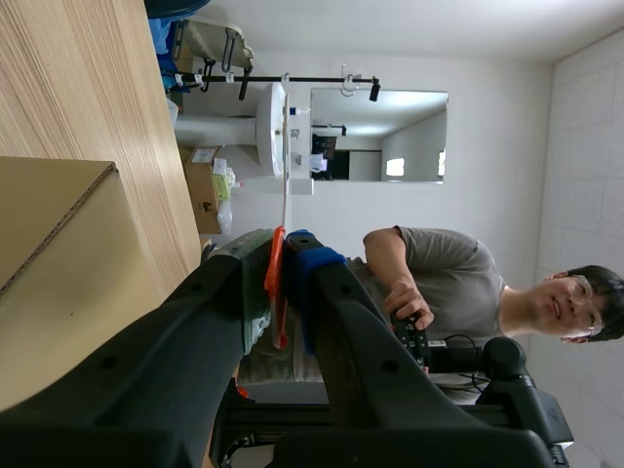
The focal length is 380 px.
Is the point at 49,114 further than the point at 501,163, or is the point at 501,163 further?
the point at 501,163

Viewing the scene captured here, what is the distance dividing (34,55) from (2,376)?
0.232m

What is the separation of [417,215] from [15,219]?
2462mm

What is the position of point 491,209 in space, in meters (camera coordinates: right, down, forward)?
(1.112, -0.144, 2.423)

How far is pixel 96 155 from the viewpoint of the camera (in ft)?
1.023

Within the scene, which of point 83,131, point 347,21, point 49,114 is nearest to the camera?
point 49,114

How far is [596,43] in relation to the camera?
6.465 ft

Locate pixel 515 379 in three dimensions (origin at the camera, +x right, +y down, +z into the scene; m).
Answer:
(0.456, 0.342, 0.870)

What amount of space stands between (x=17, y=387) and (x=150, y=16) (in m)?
0.453

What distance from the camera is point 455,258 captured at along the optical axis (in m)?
0.956

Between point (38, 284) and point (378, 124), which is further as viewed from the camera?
point (378, 124)

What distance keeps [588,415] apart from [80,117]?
101.27 inches

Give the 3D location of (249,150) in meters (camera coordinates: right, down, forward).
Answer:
(-0.409, -0.483, 2.270)

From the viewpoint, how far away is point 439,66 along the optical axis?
230.2cm

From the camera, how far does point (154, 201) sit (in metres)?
0.436

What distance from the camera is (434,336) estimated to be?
994 millimetres

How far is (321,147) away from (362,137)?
289 mm

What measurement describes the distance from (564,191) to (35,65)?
253.9cm

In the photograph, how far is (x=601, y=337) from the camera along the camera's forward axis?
33.28 inches

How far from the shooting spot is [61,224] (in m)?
0.113

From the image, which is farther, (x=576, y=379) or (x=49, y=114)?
(x=576, y=379)

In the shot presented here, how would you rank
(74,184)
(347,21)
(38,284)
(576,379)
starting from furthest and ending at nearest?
(576,379) > (347,21) > (74,184) > (38,284)

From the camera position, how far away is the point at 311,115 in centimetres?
252.9
